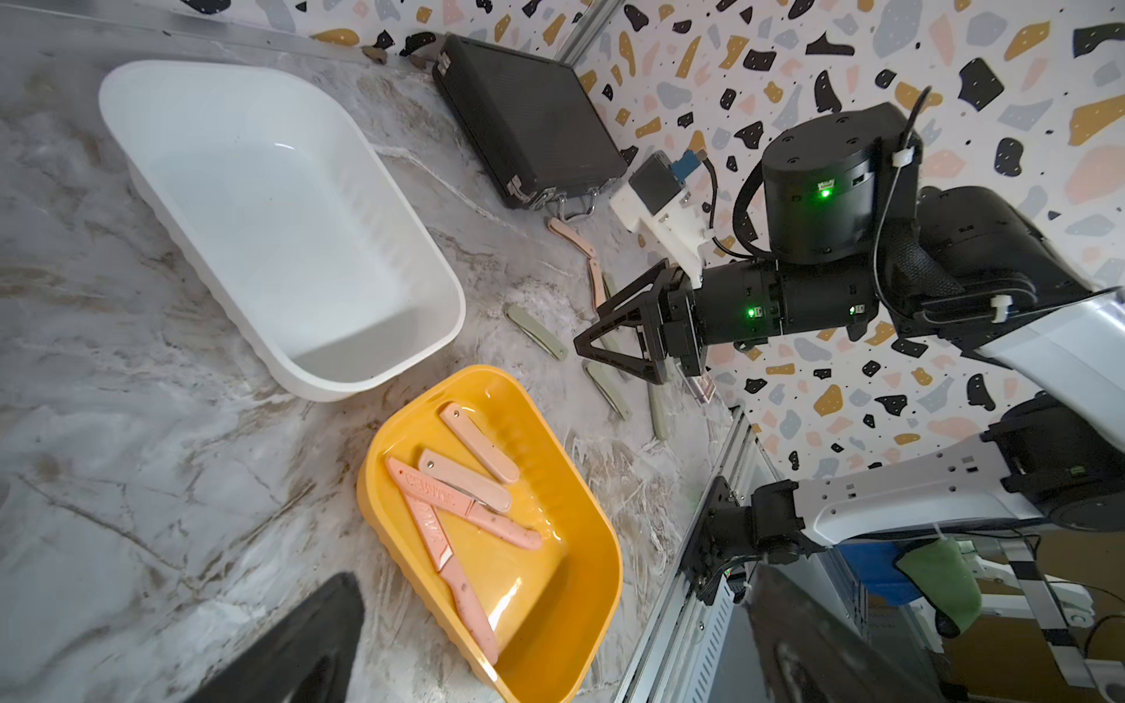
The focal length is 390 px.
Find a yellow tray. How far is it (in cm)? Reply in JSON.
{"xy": [548, 594], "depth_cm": 37.7}
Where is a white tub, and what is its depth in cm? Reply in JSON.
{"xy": [259, 174], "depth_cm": 33.4}
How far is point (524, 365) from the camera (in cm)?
46.8
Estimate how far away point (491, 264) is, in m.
0.487
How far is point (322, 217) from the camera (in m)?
0.359
